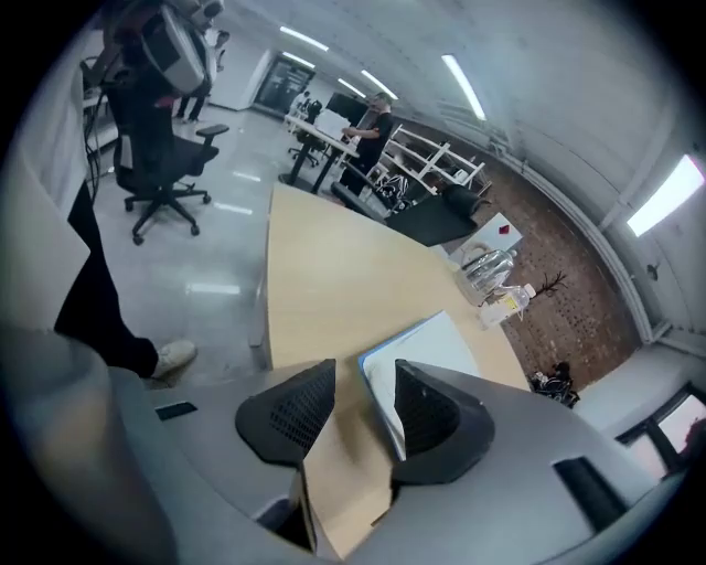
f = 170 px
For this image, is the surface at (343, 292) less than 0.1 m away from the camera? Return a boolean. false
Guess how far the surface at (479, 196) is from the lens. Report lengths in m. 0.628 m
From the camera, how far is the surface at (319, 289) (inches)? 7.1 in
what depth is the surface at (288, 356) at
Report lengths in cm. 11.9 cm
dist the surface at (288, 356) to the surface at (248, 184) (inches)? 80.0 in
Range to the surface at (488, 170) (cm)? 256.5 cm
